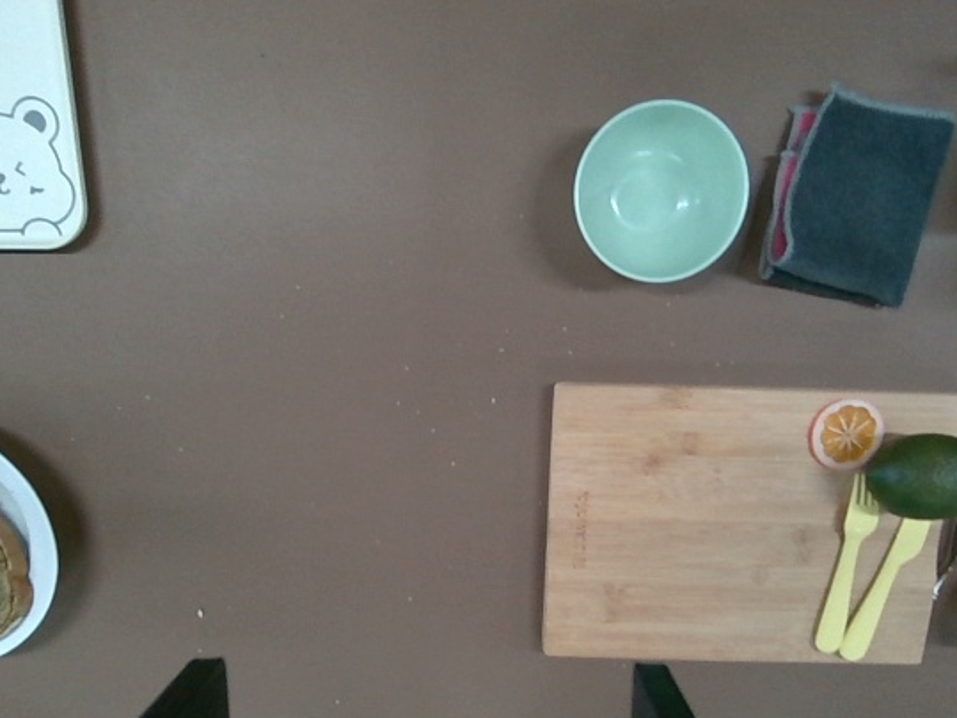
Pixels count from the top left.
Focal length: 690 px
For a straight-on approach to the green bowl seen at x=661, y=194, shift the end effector 0.15 metres to the right and 0.19 metres up.
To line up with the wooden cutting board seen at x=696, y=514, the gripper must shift right.
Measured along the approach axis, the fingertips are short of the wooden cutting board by 0.39 metres.
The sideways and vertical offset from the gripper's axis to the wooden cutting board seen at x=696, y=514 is 0.19 metres to the right and 0.06 metres down.
